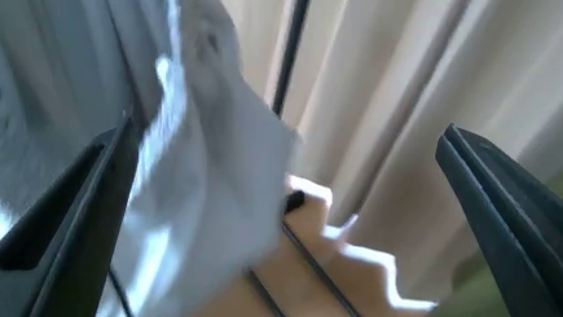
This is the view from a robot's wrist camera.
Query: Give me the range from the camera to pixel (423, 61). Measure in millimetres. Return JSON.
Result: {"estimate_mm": 788}
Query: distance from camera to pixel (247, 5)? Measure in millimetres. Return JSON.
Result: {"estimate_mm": 1044}
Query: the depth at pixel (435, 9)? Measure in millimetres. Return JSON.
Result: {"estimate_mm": 706}
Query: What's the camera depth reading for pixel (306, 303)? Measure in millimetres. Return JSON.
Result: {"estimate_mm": 1059}
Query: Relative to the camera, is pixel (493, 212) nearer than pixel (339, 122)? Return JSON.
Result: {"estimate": true}
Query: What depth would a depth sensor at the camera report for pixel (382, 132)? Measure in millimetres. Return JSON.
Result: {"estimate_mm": 941}
